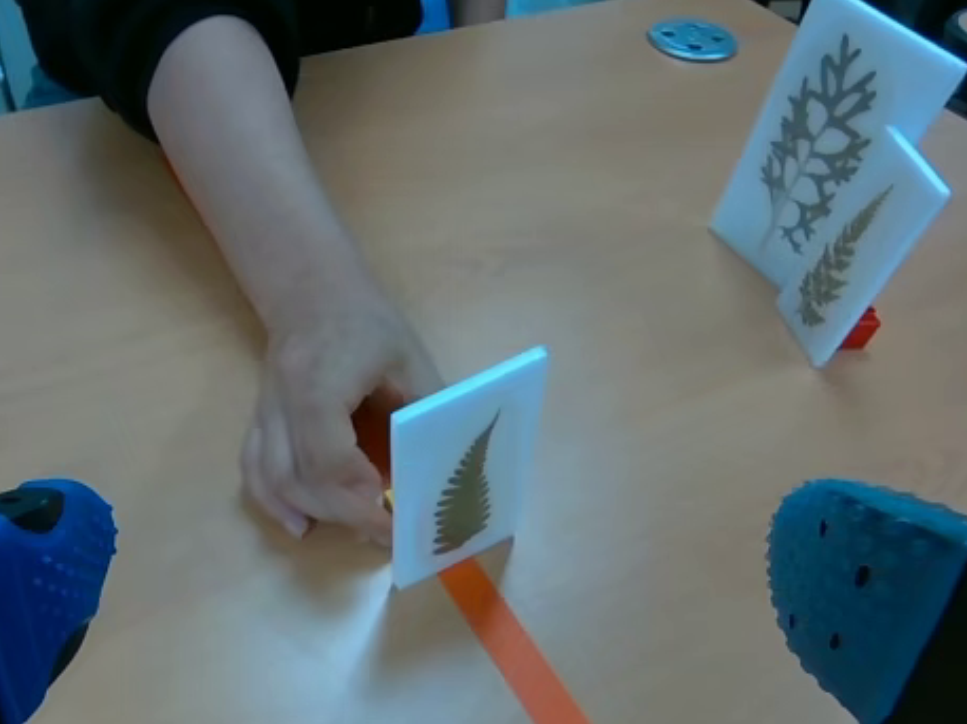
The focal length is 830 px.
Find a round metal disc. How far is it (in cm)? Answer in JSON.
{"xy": [680, 39], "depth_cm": 68.0}
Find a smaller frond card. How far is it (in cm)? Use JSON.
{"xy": [465, 440], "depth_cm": 30.4}
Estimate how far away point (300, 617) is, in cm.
34.6
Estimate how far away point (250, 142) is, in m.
0.421
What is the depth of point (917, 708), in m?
0.087
